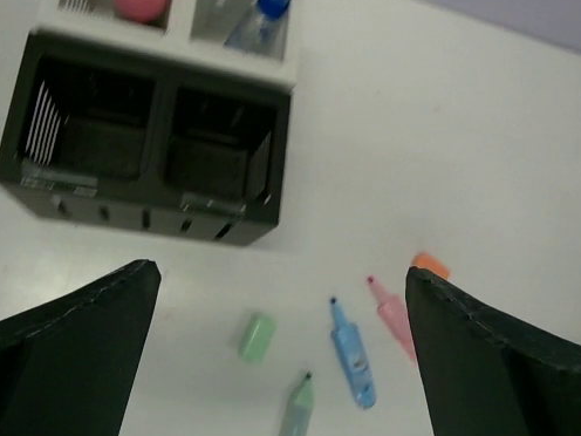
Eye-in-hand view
(1) The pink-capped bottle at [392, 311]: left or right of the hand?
Solution: Should be right.
(2) Could you work out how far sideways the hand must move to line up with the black organizer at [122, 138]? Round it.
Solution: 6 in to the left, roughly.
(3) What is the projected distance from the fingertips to the black organizer along the approach direction? Round it.
Solution: The black organizer: 10 in.
